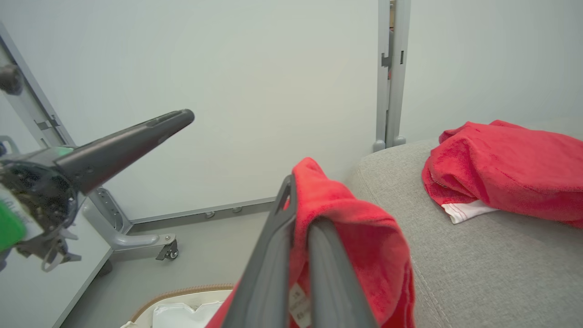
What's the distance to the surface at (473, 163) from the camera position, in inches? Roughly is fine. 10 inches
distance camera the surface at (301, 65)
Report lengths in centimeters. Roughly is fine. 61 centimeters
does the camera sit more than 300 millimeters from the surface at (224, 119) yes
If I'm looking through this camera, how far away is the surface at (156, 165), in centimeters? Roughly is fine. 73 centimeters
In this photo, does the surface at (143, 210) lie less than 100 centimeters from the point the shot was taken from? yes
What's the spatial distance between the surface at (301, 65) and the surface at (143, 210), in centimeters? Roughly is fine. 75 centimeters
